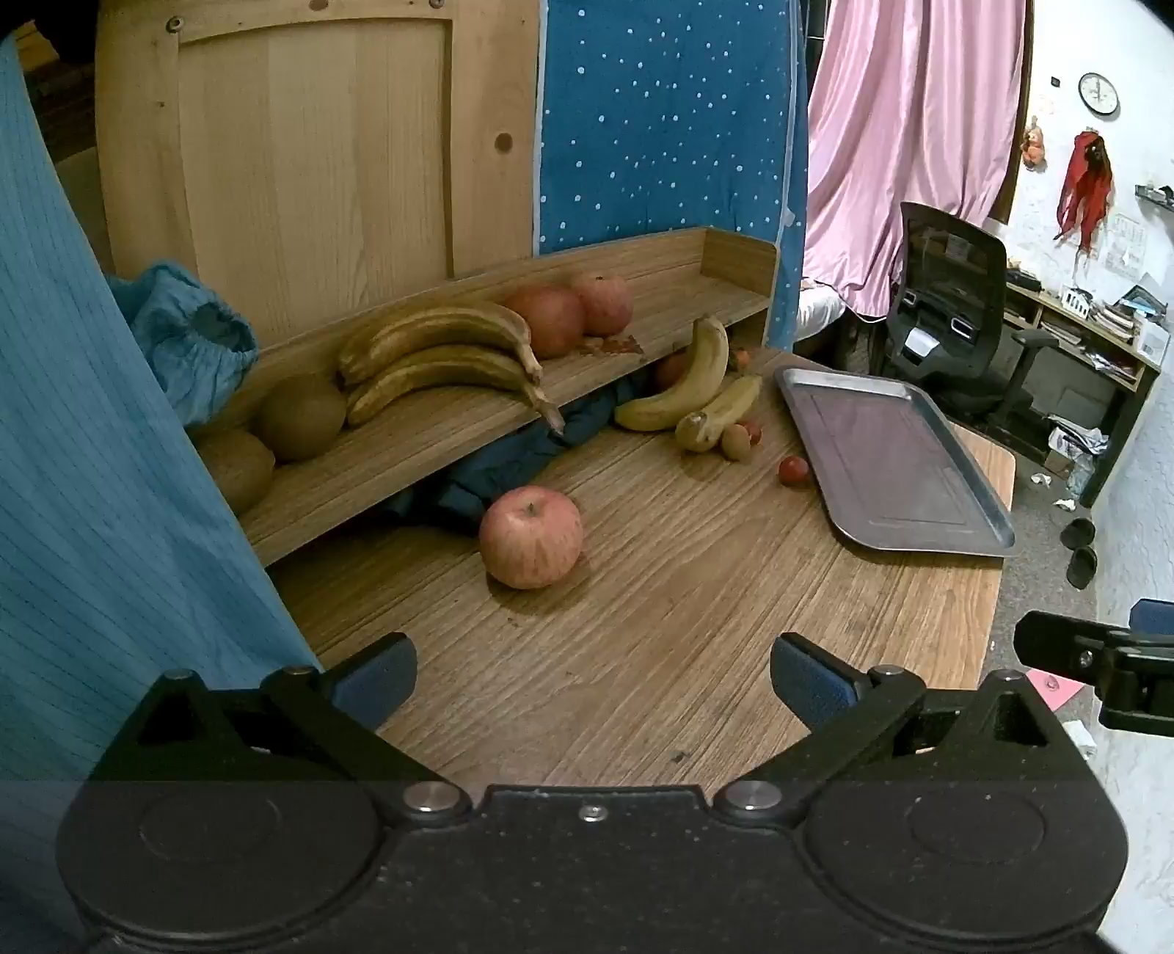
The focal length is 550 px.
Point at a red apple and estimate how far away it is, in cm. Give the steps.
Pixel: (532, 534)
Opposite edges: (480, 547), (582, 527)
Span in pixels = √((582 − 480)² + (547 − 527)²) = 104 px
Real span ≈ 6.3 cm
Distance = focal length × real span ÷ span in pixels = 550 × 6.3 ÷ 104 = 33.3 cm
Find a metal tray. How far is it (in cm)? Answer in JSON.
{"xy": [899, 481], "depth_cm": 45.6}
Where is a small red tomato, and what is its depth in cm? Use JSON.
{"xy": [792, 468], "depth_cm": 43.6}
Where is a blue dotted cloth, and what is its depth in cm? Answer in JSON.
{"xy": [670, 114], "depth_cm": 50.2}
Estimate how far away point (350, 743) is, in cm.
7.1
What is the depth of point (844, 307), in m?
2.030
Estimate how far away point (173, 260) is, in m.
0.223
